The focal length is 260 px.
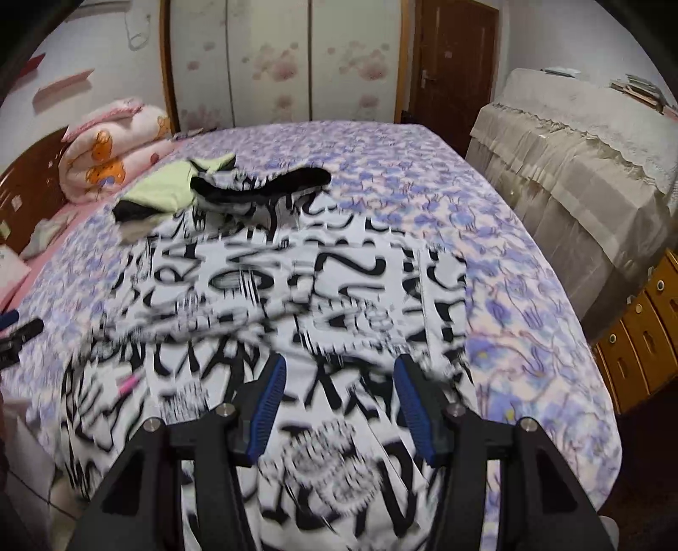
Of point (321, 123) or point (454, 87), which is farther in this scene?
point (454, 87)

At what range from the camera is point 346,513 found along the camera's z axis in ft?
0.571

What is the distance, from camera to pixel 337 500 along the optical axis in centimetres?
18.3

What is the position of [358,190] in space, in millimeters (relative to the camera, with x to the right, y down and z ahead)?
(43, -240, 579)

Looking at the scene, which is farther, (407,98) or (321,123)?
(407,98)

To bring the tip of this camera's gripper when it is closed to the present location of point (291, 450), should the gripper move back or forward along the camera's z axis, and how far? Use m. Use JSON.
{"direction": "forward", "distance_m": 0.081}

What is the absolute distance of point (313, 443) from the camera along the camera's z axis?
0.711 feet

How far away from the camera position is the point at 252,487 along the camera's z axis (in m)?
0.184

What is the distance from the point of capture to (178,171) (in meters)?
0.540

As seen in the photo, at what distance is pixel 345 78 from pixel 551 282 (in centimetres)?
199.4

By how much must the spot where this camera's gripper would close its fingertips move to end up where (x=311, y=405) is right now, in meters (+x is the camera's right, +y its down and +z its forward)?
(-0.031, 0.078, 0.117)

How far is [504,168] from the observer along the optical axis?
1.067m

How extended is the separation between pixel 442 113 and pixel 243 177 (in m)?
2.395

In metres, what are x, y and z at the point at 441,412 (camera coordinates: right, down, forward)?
(0.034, 0.041, 0.076)

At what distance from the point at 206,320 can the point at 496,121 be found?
1.768 m

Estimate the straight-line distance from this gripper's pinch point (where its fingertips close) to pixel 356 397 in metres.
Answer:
0.150

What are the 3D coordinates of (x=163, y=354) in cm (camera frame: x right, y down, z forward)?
(-24.1, 8.5, 28.7)

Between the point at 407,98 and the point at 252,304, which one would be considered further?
the point at 407,98

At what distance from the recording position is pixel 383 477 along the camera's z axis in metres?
0.201

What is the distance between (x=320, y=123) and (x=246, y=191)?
1106 millimetres

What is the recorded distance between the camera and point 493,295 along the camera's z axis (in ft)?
1.189

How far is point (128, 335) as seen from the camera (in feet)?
0.958

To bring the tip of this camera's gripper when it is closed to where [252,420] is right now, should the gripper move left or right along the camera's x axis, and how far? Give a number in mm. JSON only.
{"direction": "left", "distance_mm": 30}

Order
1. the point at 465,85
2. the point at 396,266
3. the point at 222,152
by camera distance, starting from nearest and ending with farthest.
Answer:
1. the point at 396,266
2. the point at 222,152
3. the point at 465,85

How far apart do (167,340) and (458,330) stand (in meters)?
0.390

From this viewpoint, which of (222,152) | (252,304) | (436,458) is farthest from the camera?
(222,152)

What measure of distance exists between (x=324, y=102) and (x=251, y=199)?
177.7 cm
